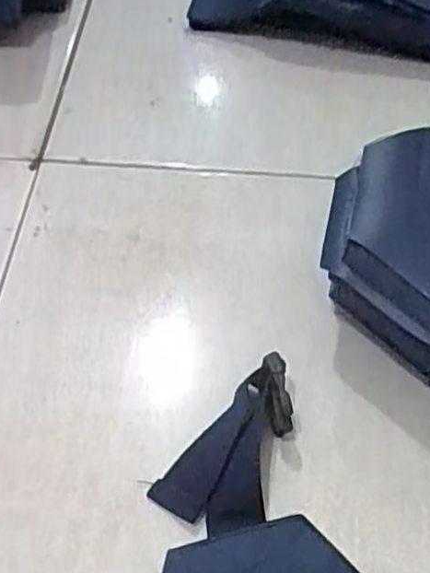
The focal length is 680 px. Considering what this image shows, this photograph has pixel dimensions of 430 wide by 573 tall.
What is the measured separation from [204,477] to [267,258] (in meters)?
0.187

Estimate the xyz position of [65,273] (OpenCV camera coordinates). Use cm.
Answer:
(-11.3, -0.8, 53.8)

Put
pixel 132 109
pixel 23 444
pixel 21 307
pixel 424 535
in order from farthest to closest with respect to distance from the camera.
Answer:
1. pixel 132 109
2. pixel 21 307
3. pixel 23 444
4. pixel 424 535

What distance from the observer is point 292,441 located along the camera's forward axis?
439 mm

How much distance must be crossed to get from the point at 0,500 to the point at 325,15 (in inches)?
19.74

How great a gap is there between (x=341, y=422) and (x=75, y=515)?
7.25 inches

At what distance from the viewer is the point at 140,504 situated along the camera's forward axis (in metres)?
0.425

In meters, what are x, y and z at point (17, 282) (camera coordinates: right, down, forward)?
(-0.150, -0.001, 0.537)

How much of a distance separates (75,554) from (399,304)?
253 mm

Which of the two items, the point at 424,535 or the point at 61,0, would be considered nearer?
the point at 424,535

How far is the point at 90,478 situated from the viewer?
43.7 centimetres

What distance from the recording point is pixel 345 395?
0.460m

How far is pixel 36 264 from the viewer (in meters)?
0.545

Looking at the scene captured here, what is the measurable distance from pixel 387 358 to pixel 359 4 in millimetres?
341

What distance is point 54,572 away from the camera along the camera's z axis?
405 mm

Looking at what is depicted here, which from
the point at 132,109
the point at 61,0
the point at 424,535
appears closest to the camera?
the point at 424,535

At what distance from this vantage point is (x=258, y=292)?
0.519 m

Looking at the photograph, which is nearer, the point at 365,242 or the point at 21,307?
the point at 365,242

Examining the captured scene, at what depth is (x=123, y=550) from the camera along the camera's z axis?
1.342 ft

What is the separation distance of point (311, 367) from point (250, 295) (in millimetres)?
78

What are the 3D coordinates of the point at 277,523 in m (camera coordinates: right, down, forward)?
(0.039, 0.149, 0.408)

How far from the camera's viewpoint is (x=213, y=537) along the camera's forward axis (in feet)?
1.336

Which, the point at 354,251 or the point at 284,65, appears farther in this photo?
the point at 284,65
